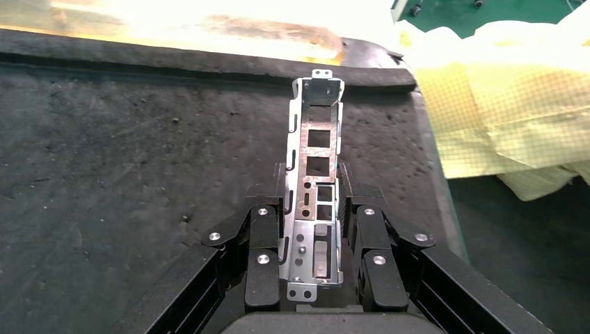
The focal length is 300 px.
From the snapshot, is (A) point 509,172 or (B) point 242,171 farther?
(A) point 509,172

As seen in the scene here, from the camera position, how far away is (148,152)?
0.194m

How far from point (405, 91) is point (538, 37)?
10.48 inches

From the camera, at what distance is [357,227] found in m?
0.108

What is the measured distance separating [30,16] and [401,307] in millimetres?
310

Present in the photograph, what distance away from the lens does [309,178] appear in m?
0.155

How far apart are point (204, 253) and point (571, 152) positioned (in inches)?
13.57

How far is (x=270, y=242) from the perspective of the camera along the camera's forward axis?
9.8 centimetres

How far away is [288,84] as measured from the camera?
9.55 inches

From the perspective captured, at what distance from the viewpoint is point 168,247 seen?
17.1 cm

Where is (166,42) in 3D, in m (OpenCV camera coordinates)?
(-0.102, -0.100, 0.237)

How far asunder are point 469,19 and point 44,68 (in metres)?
2.199

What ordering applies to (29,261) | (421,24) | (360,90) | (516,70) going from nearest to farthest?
(29,261)
(360,90)
(516,70)
(421,24)

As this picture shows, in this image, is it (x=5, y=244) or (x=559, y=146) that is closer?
(x=5, y=244)

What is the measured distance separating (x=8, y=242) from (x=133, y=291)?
70 mm

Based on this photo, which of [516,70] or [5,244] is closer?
[5,244]

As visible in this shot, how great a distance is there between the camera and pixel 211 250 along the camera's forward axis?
9.7 cm

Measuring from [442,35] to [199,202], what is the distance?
0.402 meters

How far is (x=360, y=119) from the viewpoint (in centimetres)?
24.1

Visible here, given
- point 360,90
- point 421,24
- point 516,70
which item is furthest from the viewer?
point 421,24

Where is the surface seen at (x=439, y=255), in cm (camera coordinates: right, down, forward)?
(4.4, 2.7, 9.4)

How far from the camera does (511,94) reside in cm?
30.1

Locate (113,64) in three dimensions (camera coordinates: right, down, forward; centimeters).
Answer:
(-13.2, -7.6, 21.5)
